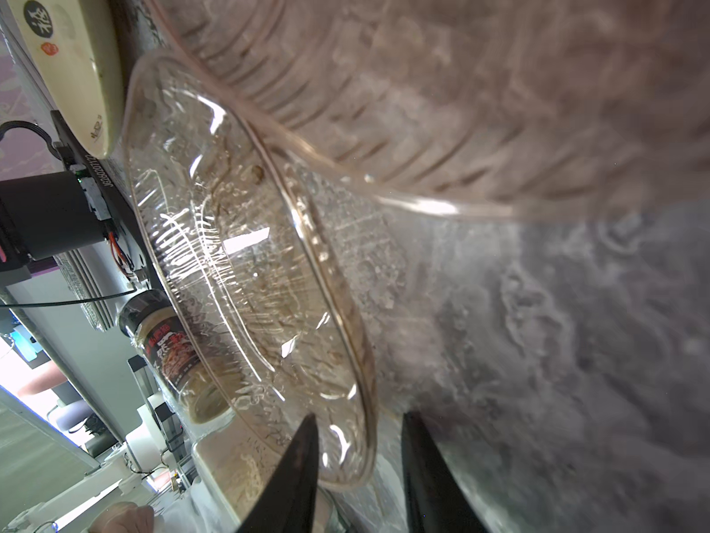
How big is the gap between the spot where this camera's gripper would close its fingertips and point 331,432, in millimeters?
31

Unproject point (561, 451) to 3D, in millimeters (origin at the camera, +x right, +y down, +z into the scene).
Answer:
(44, 37, 64)

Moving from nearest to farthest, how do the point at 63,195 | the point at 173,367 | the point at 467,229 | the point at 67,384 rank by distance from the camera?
1. the point at 467,229
2. the point at 173,367
3. the point at 63,195
4. the point at 67,384

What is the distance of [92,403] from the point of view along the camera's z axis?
3.717 ft

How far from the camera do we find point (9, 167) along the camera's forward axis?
47.1 centimetres

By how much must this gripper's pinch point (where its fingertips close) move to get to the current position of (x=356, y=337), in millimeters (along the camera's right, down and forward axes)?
(0, -27, 2)

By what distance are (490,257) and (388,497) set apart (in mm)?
115

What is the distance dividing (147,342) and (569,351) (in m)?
0.243

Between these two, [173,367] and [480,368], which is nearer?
[480,368]

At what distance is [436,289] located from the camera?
0.231ft

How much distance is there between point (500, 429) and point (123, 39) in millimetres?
199

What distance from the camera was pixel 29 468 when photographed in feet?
3.845

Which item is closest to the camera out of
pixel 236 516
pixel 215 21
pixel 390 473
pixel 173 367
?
pixel 215 21

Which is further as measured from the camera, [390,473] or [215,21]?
[390,473]

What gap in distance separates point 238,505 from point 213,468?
0.024 m

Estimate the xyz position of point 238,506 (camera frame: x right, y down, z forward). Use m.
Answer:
(-0.063, 0.121, 0.165)

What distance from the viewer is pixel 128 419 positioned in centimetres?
135.6

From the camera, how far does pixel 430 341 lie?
0.256 ft

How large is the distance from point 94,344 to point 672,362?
1254 mm

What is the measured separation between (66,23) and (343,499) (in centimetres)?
29.0

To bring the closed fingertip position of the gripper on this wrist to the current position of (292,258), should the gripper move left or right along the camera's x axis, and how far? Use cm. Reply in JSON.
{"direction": "left", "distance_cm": 2.2}

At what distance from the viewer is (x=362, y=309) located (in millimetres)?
91

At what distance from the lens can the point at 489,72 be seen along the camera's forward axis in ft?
0.153

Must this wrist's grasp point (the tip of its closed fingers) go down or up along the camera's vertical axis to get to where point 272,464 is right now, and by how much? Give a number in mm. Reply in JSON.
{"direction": "down", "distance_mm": 57}

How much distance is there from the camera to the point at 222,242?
138 mm

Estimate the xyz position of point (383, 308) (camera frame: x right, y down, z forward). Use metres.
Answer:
(0.008, 0.011, 0.085)
